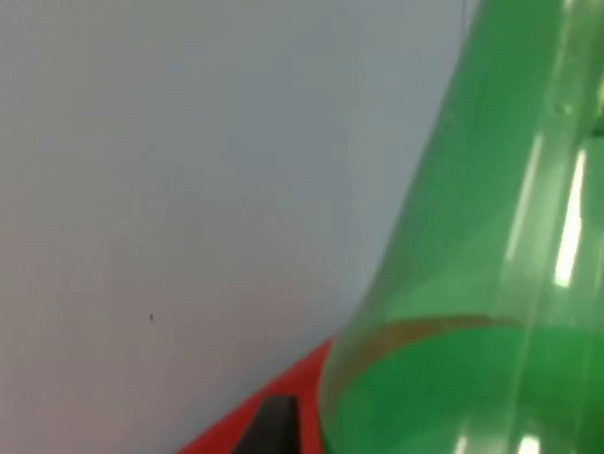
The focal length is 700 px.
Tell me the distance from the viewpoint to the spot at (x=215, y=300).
326 millimetres

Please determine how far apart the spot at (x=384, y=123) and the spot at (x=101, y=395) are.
236 millimetres

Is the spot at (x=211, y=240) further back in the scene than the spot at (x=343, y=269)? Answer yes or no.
no

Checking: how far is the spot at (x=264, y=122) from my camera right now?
319 millimetres

